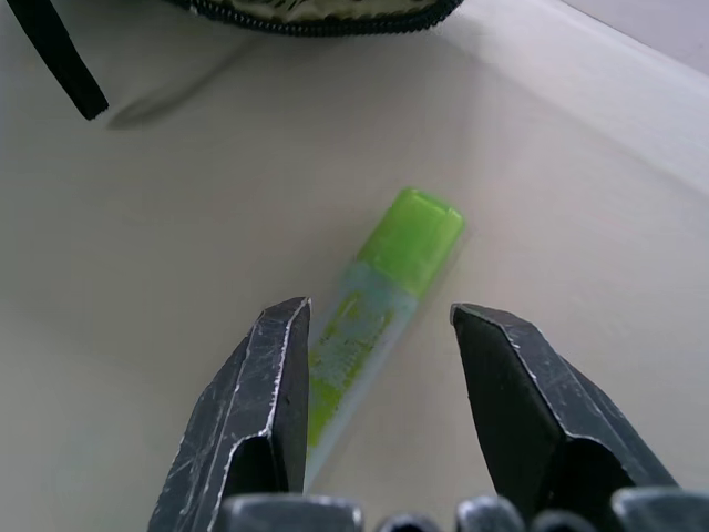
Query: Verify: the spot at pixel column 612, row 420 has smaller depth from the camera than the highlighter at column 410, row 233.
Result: Yep
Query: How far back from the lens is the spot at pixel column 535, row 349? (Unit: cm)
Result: That's 7.1 cm.
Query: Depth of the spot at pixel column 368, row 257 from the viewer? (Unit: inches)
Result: Maybe 6.0 in.
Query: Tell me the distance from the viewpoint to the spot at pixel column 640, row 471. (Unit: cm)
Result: Roughly 5.5 cm.
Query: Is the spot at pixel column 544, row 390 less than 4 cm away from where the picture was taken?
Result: Nope
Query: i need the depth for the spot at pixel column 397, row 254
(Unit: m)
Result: It's about 0.152 m away.
